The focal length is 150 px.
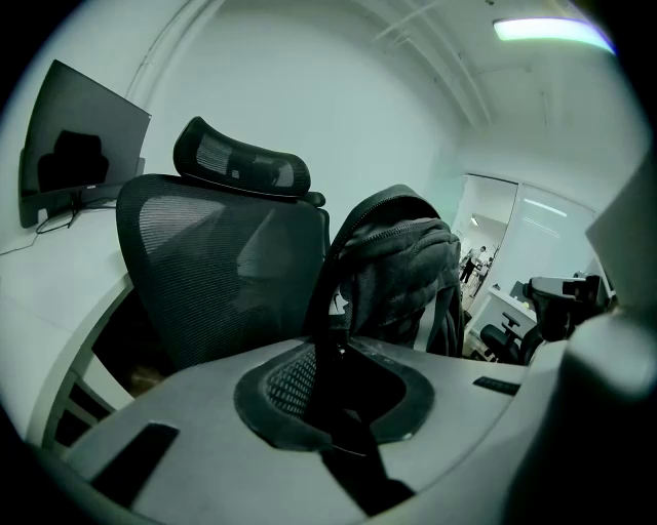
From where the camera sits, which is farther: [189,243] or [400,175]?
[400,175]

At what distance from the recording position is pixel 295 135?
1123 millimetres

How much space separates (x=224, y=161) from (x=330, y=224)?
1.419 m

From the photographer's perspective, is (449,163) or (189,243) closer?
(189,243)

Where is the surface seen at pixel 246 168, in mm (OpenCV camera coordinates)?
(-211, -239, 339)

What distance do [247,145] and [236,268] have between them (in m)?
0.371

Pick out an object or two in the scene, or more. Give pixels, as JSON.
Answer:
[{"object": "mesh chair", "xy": [216, 267]}]

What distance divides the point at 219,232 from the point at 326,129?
5.108 feet

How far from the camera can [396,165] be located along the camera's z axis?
1.695 meters

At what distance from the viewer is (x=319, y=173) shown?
137.9 centimetres

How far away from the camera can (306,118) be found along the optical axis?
3.559ft

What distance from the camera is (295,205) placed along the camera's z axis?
1.387 ft

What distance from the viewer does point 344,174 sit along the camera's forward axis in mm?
1491

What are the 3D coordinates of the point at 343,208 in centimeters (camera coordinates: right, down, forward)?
(15.7, -58.0, 165.4)

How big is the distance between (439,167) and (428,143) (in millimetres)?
455

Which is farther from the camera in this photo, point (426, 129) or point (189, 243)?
point (426, 129)

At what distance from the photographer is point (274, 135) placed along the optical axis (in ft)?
3.443

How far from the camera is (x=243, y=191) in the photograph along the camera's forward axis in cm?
33.7
